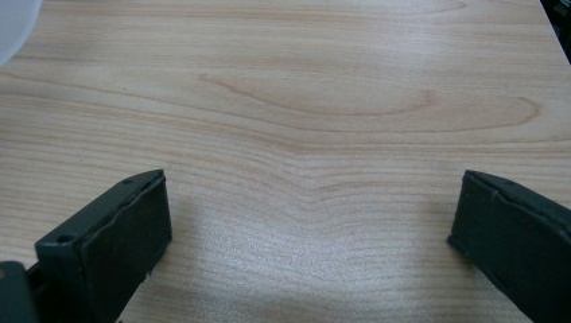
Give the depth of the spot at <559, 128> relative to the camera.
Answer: 0.12 m
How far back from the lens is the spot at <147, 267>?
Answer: 0.07 m
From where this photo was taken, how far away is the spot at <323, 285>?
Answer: 0.09 m
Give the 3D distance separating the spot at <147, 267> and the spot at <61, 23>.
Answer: 0.14 m
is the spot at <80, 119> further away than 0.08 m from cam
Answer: yes
